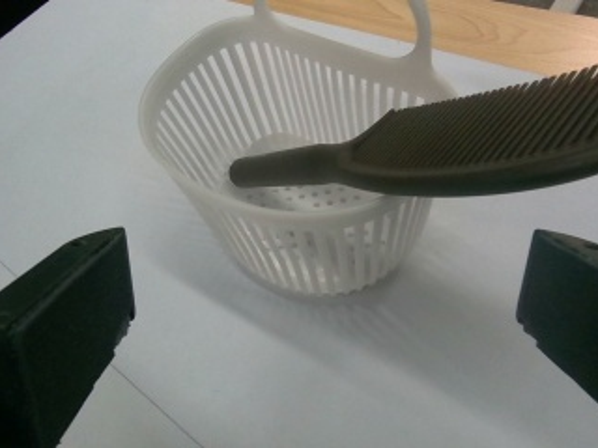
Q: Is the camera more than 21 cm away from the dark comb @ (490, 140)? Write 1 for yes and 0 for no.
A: 0
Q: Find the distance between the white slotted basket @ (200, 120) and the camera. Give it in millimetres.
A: approx. 225 mm
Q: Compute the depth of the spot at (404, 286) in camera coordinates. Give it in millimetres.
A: approx. 217 mm
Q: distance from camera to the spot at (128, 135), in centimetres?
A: approx. 31.4 cm
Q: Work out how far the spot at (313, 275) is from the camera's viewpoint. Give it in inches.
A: approx. 7.4 in
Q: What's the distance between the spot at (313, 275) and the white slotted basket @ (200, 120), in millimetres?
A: approx. 109 mm
